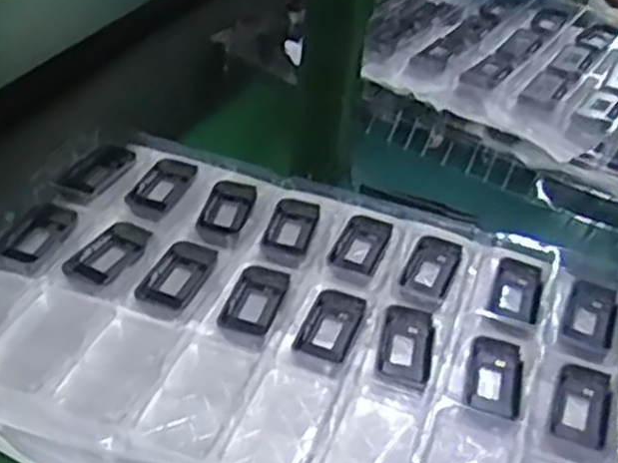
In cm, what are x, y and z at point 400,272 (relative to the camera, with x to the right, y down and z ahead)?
(7.1, 3.2, 60.6)

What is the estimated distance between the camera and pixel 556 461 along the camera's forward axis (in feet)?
1.598

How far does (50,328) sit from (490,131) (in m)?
0.469

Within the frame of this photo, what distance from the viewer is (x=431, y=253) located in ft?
2.064

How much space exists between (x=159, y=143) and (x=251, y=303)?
0.210 meters

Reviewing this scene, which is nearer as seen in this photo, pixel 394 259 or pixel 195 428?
pixel 195 428

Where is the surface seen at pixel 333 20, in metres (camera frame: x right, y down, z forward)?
(0.020, -0.169, 0.648)

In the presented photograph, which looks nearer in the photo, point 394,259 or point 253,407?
point 253,407

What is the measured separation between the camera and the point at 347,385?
1.697ft

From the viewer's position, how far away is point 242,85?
3.018 feet

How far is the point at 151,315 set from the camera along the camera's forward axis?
1.800 feet

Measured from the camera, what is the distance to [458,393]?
0.527 m

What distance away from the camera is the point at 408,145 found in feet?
2.734

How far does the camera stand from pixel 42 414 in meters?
0.480

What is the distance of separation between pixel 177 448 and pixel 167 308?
0.119m

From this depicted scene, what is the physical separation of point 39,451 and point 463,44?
63.5 cm

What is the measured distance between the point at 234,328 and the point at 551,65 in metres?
0.505

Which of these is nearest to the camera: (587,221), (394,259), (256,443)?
(256,443)

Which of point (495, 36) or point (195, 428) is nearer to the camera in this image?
point (195, 428)

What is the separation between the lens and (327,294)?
1.914 ft

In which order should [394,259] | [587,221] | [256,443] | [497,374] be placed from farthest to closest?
[587,221] → [394,259] → [497,374] → [256,443]

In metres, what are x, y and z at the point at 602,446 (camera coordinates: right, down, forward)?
(0.188, 0.138, 0.497)

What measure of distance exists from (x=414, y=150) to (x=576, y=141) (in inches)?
6.28
